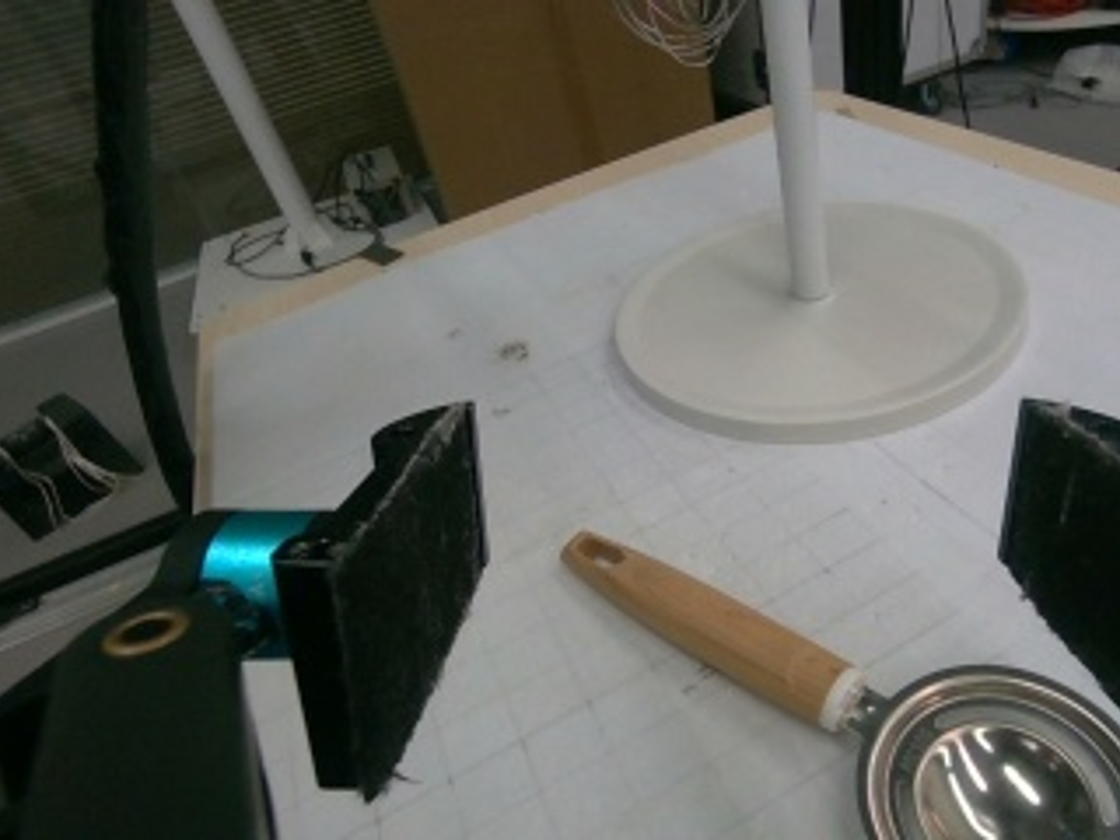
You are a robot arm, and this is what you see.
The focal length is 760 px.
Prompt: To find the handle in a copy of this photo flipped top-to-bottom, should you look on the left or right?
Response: Right

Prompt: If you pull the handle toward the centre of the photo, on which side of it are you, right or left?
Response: Left

